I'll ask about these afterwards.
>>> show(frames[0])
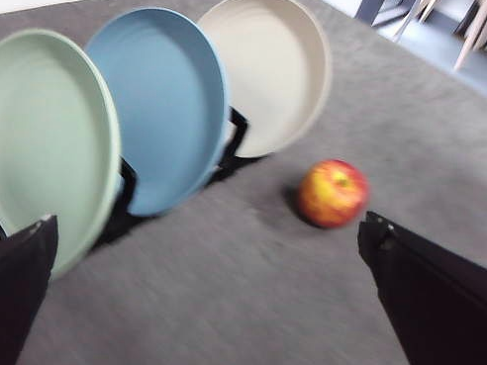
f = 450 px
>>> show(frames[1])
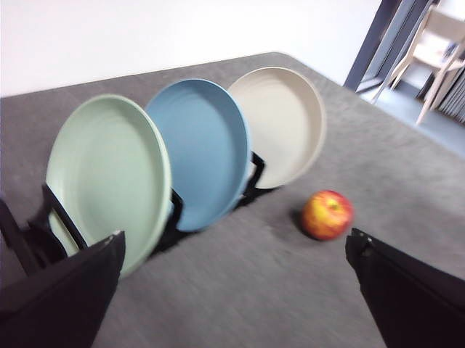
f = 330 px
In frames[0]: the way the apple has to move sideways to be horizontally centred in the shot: left.
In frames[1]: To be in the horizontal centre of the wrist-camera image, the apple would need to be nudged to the left.
